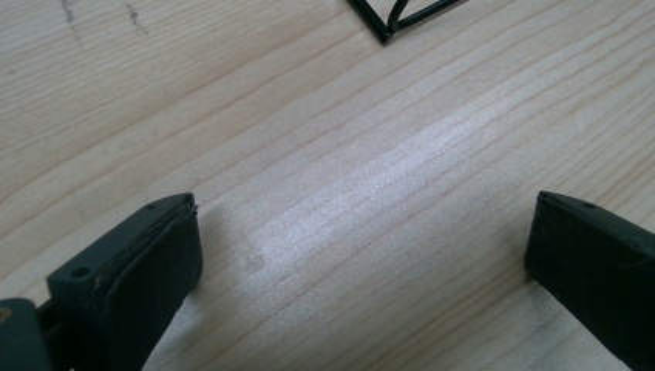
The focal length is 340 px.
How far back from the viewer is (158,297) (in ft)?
0.226

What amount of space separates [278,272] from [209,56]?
80mm

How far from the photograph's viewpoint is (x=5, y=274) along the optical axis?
0.099 m

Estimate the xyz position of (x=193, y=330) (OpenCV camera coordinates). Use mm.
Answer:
(-38, 40, 93)

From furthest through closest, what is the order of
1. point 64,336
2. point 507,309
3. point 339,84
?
1. point 339,84
2. point 507,309
3. point 64,336

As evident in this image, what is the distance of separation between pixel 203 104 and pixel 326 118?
0.042m

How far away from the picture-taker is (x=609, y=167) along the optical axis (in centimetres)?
10.6

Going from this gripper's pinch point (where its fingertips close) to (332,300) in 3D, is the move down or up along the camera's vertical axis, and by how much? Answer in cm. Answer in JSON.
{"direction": "down", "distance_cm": 2.5}

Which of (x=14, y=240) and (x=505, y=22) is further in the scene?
(x=505, y=22)

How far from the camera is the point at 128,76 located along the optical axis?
0.118 meters

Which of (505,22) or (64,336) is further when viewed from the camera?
(505,22)

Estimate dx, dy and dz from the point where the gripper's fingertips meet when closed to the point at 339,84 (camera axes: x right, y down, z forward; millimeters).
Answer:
(-6, -42, 2)

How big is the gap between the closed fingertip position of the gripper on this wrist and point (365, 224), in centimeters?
1.3

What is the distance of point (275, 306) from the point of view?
0.095m

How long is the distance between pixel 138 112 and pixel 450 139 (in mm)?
105

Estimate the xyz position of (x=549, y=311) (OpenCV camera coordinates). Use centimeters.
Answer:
(6.3, 3.6, 9.4)

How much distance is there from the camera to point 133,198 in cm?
10.5

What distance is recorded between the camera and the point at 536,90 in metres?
0.114

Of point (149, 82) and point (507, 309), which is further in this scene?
point (149, 82)

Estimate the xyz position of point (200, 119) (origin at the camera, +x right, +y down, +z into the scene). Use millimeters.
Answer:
(-43, -22, 112)

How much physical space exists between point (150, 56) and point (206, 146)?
1.68 inches

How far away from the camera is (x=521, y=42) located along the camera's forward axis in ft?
0.393

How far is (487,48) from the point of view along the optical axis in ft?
0.391

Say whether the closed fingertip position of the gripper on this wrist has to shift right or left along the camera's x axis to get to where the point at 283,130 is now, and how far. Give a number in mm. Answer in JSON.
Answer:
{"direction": "left", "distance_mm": 24}

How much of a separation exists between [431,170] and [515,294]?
0.043 meters

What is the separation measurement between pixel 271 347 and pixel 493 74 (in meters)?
0.113

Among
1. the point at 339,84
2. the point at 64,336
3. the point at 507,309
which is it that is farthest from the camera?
the point at 339,84
